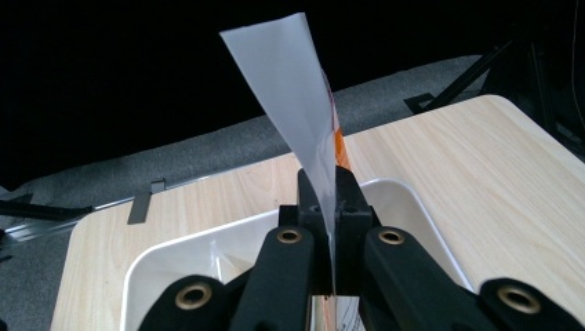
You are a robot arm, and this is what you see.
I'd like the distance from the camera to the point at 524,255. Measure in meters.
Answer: 0.288 m
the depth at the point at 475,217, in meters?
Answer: 0.318 m
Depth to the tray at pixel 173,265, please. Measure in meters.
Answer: 0.259 m
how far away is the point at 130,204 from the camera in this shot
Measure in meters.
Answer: 0.386 m
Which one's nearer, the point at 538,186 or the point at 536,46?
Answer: the point at 538,186
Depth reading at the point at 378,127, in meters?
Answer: 0.410 m
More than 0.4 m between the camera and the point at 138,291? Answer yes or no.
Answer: no
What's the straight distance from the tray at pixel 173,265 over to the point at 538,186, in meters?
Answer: 0.388 m
